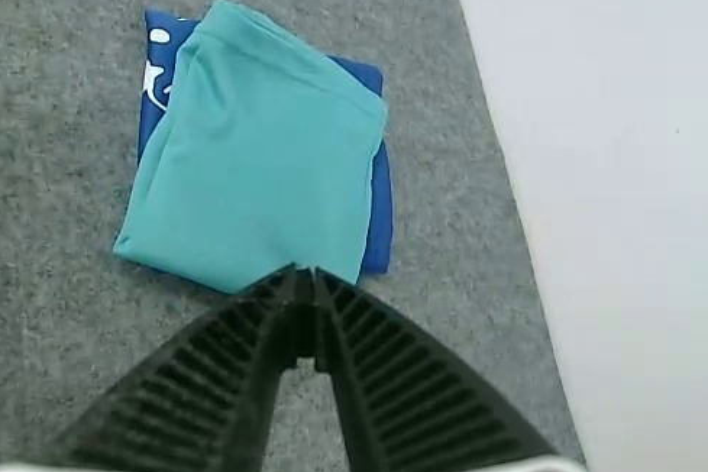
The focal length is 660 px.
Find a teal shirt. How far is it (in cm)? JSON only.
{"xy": [258, 171], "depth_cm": 38.1}
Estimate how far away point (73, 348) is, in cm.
31.9
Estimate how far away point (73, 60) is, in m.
0.370
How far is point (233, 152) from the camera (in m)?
0.376
